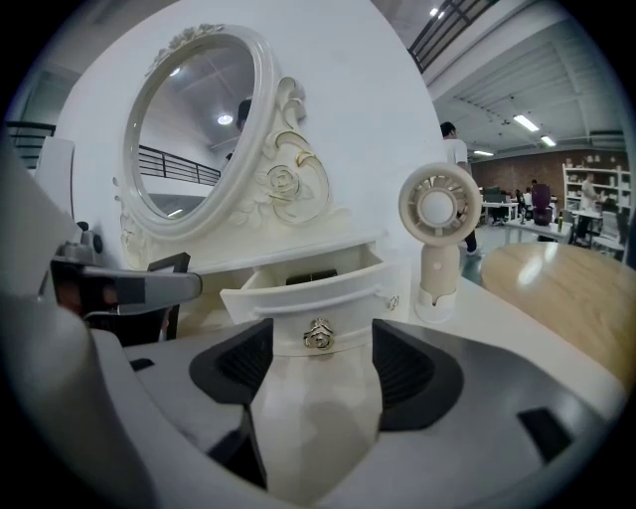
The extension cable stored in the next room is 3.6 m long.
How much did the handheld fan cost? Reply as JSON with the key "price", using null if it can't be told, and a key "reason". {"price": null, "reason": "The photo doesn't show what the fan cost."}
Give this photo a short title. Gripper at a White Dressing Table
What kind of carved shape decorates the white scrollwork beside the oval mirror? A rose-like flower
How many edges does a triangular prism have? Nine edges
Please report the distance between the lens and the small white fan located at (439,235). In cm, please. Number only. 11.4
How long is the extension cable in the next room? The extension cable is 3.6 m long.
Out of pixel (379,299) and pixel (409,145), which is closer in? pixel (379,299)
